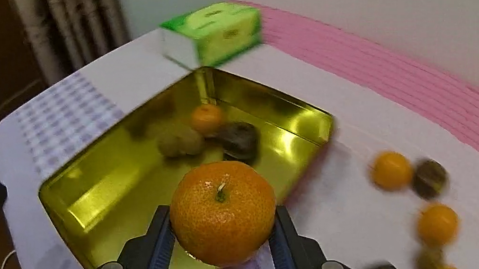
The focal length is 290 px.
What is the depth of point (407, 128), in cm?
33.4
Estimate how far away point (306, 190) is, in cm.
28.8
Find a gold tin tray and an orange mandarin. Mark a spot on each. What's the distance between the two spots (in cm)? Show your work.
Gold tin tray: pixel (81, 197), depth ≈ 30.2 cm
Orange mandarin: pixel (222, 212), depth ≈ 10.6 cm
Gap across the image ≈ 16.6 cm
Depth gap = 30.2 - 10.6 = 19.6 cm
Total distance = sqrt(gap across the image^2 + depth gap^2) = sqrt(16.6^2 + 19.6^2) = 25.7 cm
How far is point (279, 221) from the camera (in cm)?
11.2
